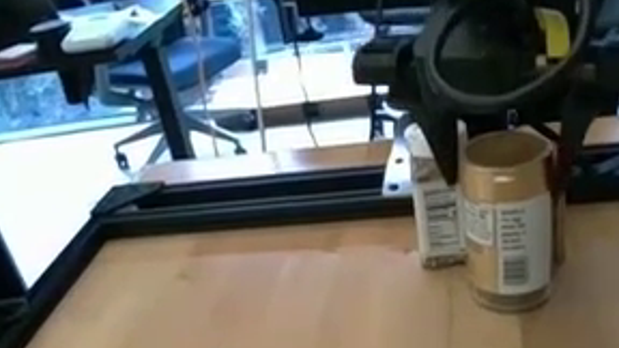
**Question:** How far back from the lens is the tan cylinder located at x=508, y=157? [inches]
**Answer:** 17.7

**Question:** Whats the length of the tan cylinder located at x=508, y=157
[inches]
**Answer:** 4.7

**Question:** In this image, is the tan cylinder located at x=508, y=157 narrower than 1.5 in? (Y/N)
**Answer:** N.

